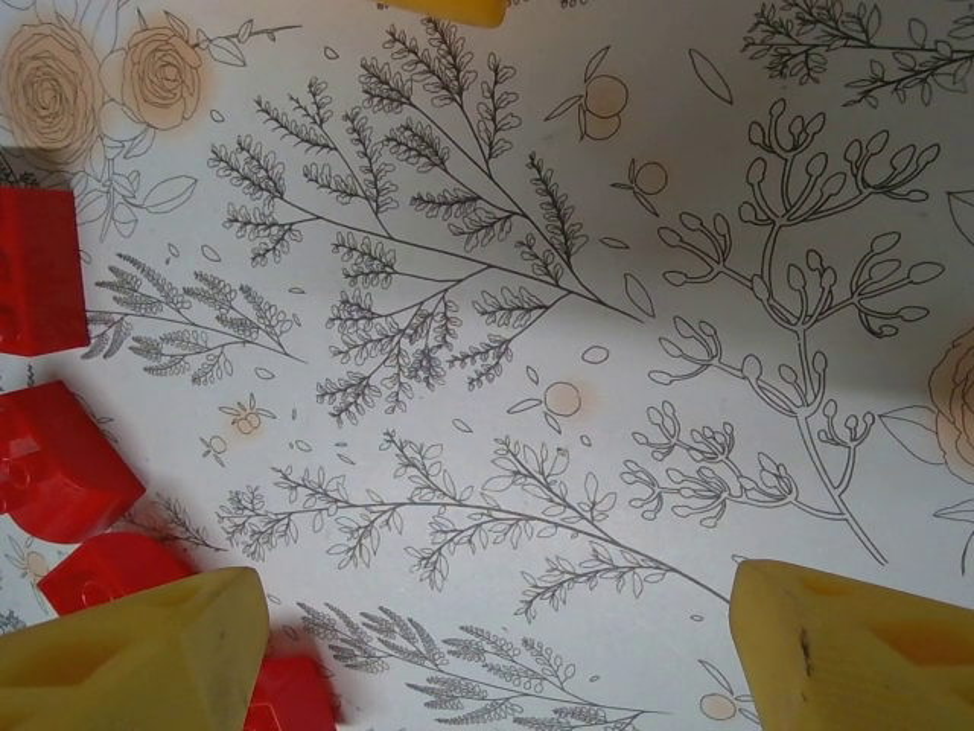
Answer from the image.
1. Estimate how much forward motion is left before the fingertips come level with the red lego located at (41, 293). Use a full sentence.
In the gripper's forward direction, the gap from the tips to the red lego located at (41, 293) measures 97 millimetres.
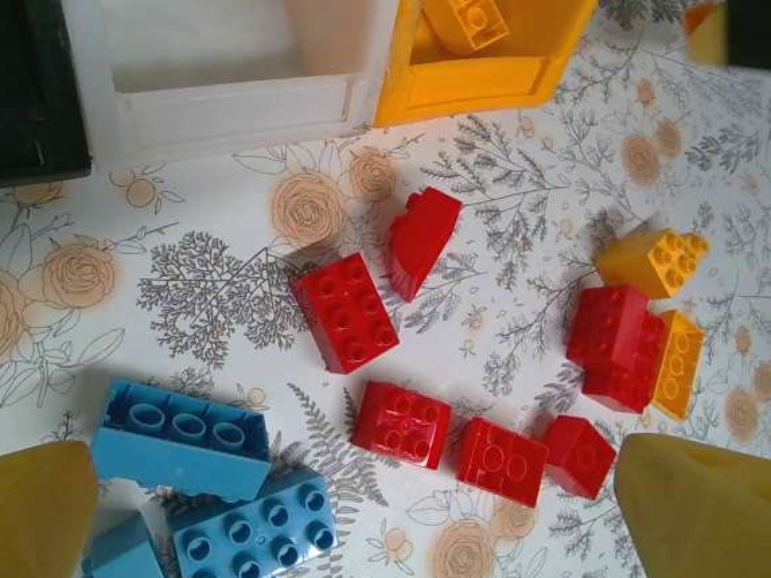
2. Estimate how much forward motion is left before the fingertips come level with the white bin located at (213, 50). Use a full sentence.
In the gripper's forward direction, the gap from the tips to the white bin located at (213, 50) measures 195 millimetres.
